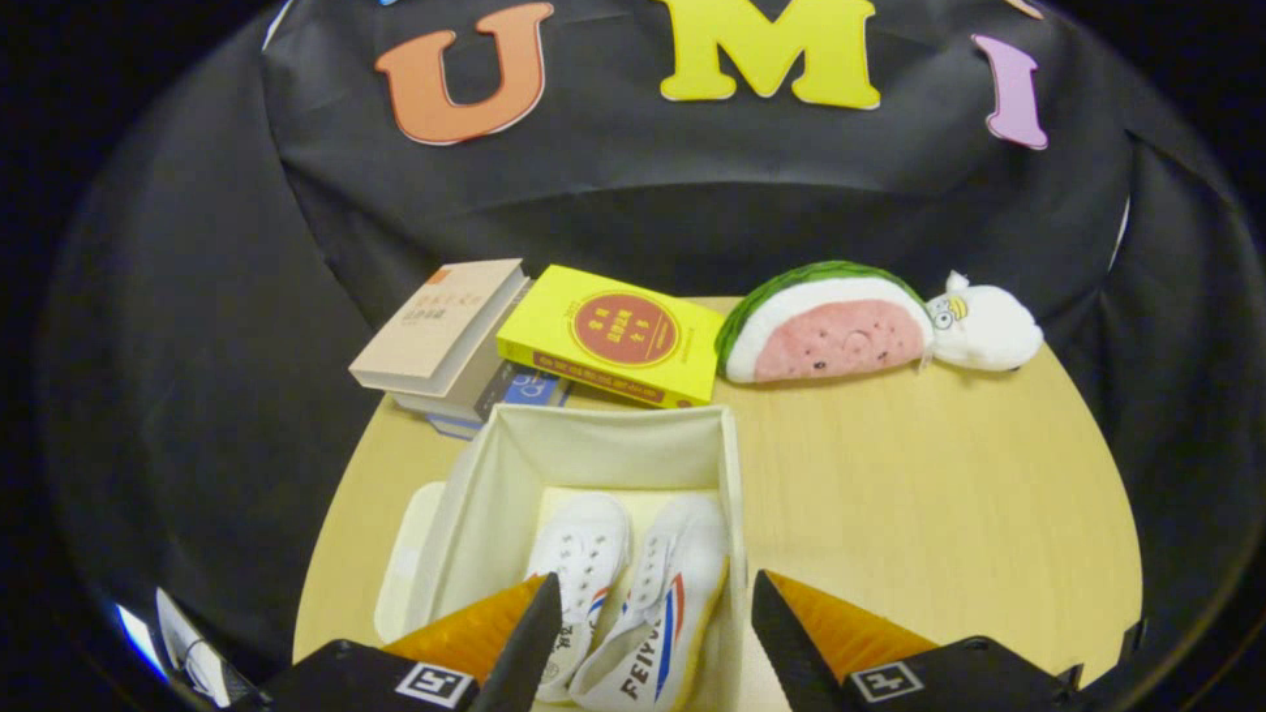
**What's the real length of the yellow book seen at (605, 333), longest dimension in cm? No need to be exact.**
approximately 24 cm

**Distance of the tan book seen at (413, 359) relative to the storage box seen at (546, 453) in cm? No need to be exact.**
approximately 23 cm

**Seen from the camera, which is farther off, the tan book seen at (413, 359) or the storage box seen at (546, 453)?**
the tan book

